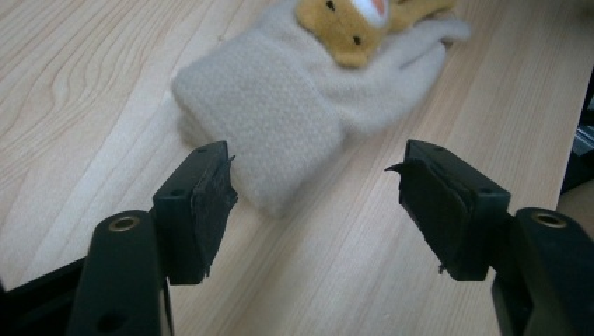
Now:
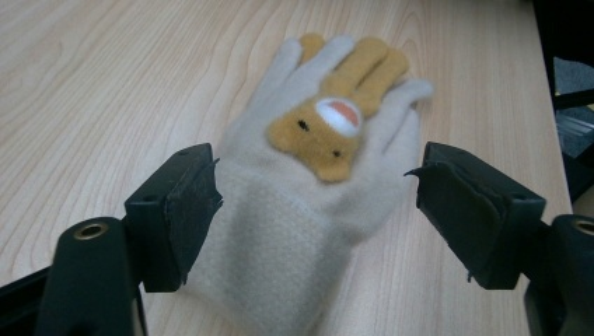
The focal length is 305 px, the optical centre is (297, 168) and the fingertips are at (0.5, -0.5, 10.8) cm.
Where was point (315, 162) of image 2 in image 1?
[334, 46]
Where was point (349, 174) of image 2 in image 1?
[365, 65]
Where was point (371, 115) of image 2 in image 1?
[401, 29]
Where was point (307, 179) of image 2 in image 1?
[323, 61]
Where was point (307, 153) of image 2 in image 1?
[329, 34]
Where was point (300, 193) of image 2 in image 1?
[312, 73]
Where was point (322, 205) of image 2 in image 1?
[329, 90]
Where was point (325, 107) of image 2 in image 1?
out of view
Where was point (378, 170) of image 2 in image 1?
[391, 78]
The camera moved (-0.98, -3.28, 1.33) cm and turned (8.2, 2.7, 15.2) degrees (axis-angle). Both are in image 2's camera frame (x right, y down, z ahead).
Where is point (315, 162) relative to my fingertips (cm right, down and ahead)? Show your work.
In image 1: (334, 46)
Lens distortion: small
Without the rotation = (334, 46) rotated by (-8.2, -2.7, -15.2) degrees = (292, 91)
Disparity in y = 91 - 162 = -71 px
Pixels from centre = 91 - 168 = -77 px
Depth = (focal length * move down - pixels from centre * move ahead) / disparity = (305 * (-3.28) - (-77) * 1.33) / (-71) = (-1000.4 - (-102.41)) / (-71) = -897.99 / (-71) = 12.6 cm
Right of the camera = (x - centre x) * depth / focal length = (315 - 297) * 12.6 / 305 = 0.7 cm
Down from the camera = (y - centre y) * depth / focal length = (162 - 168) * 12.6 / 305 = -0.2 cm
Offset = (right, down, depth) - fingertips = (0.7, -0.2, 12.6) - (0.5, -0.5, 10.8) = (0.2, 0.3, 1.8) cm
Is that point where the fingertips would close? no
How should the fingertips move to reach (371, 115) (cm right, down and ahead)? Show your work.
In image 1: (401, 29)
Lens distortion: small
Without the rotation = (401, 29) rotated by (-8.2, -2.7, -15.2) degrees = (348, 61)
Disparity in y = 61 - 115 = -54 px
Pixels from centre = 61 - 168 = -107 px
Depth = (focal length * move down - pixels from centre * move ahead) / disparity = (305 * (-3.28) - (-107) * 1.33) / (-54) = (-1000.4 - (-142.31)) / (-54) = -858.09 / (-54) = 15.9 cm
Right of the camera = (x - centre x) * depth / focal length = (371 - 297) * 15.9 / 305 = 3.9 cm
Down from the camera = (y - centre y) * depth / focal length = (115 - 168) * 15.9 / 305 = -2.8 cm
Offset = (right, down, depth) - fingertips = (3.9, -2.8, 15.9) - (0.5, -0.5, 10.8) = (3.4, -2.3, 5.1) cm
Is that point where the fingertips would close? no
